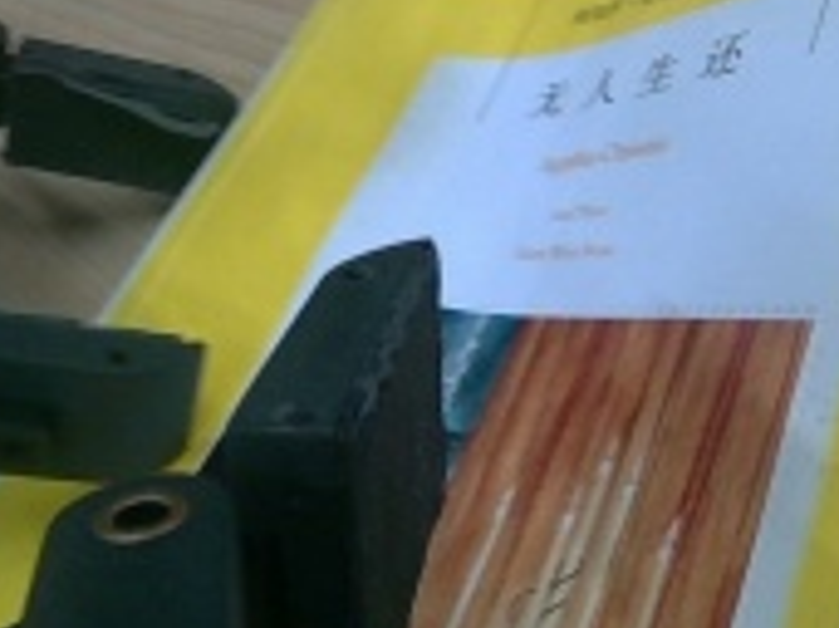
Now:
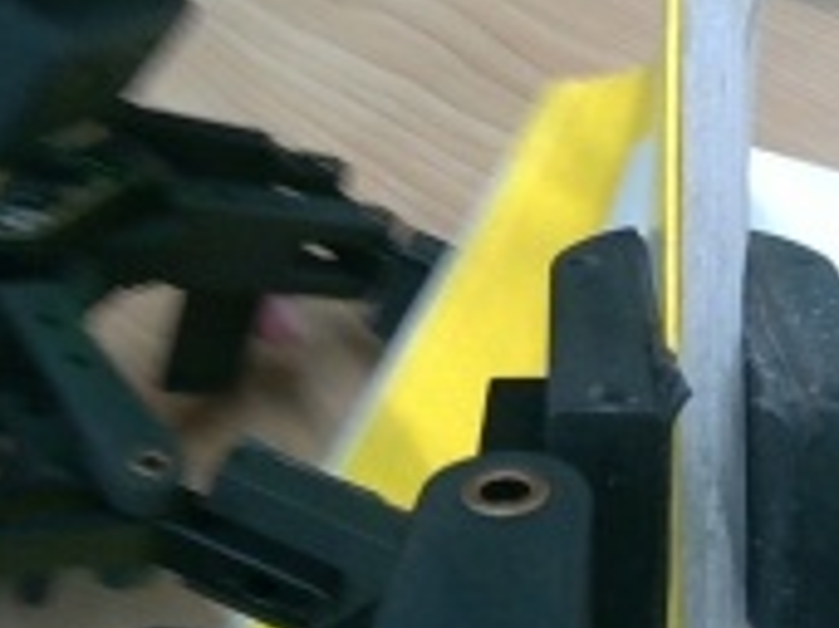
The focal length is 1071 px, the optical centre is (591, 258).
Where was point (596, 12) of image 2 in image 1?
out of view
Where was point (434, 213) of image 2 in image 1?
hidden
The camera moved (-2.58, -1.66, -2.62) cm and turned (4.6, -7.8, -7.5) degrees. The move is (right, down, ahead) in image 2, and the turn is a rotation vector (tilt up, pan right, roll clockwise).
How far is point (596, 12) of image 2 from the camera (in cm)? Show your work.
Same point in image 1: out of view, so can't triangulate
Depth ≈ 31.7 cm
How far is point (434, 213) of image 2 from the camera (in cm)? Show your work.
Same point in image 1: hidden, so can't triangulate
Depth ≈ 28.4 cm
